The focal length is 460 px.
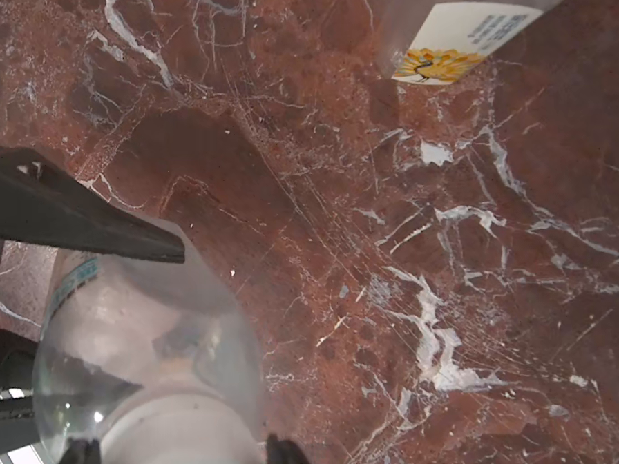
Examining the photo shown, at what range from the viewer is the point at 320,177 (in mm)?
348

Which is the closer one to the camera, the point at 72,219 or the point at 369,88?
the point at 72,219

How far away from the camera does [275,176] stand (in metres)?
0.346

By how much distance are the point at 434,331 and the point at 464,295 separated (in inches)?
1.16

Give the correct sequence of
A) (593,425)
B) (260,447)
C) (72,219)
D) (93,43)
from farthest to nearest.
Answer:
1. (593,425)
2. (93,43)
3. (72,219)
4. (260,447)

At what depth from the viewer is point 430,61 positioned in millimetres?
297

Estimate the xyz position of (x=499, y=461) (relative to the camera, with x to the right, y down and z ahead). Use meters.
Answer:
(0.113, 0.136, 0.357)

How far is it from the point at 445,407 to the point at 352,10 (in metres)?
0.261

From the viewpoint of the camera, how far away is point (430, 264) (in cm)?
35.2

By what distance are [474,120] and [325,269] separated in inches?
5.36

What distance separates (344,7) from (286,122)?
0.087 m

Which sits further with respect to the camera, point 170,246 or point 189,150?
point 189,150

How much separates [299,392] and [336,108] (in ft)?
0.625

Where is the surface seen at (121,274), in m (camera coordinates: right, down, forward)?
(-0.060, 0.013, 0.141)

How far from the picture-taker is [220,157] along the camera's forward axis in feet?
1.127

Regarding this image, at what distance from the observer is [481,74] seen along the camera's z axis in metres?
0.352

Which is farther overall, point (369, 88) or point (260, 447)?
point (369, 88)

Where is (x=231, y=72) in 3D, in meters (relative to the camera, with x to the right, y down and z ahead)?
(-0.059, -0.112, 0.343)

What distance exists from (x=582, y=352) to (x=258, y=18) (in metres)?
0.296

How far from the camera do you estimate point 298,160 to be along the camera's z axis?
347 mm

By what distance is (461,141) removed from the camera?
0.352 meters

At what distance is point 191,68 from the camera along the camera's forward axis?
0.341 meters

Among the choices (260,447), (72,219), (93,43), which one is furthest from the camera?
(93,43)
